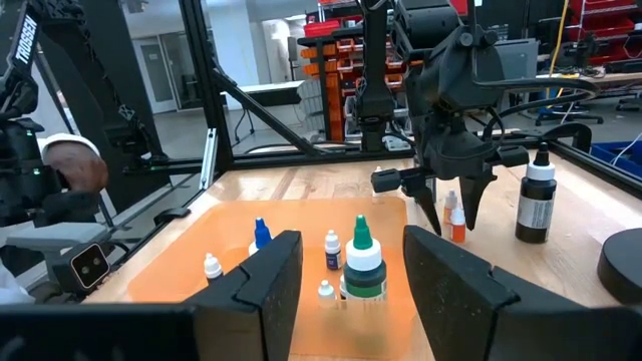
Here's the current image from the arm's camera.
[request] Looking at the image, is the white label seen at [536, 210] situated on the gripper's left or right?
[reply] Should be right.
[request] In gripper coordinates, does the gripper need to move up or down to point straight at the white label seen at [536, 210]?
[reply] It's down in the gripper's frame.
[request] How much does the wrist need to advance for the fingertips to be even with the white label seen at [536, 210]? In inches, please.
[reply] Roughly 9.7 in.
